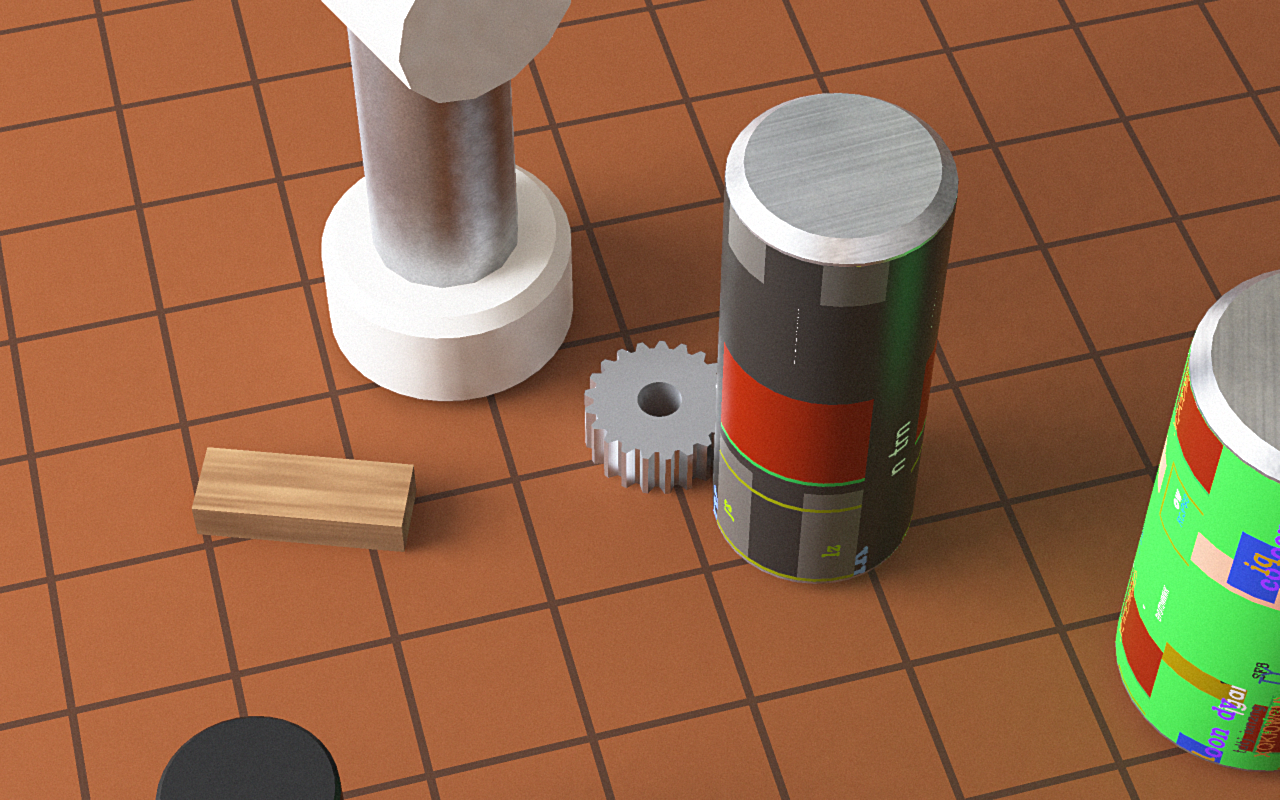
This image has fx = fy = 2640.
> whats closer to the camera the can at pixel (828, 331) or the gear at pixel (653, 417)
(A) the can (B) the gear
A
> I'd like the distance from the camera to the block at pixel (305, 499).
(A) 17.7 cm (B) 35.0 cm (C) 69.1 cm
C
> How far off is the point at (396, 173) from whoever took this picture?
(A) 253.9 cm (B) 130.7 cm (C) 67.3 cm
C
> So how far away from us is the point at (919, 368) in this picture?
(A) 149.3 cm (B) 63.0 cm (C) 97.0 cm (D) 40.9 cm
B
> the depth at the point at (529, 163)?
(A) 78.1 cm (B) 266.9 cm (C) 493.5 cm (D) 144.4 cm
A
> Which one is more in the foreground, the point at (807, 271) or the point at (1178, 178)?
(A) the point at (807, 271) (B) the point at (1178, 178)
A
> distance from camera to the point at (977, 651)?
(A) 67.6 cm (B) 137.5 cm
A
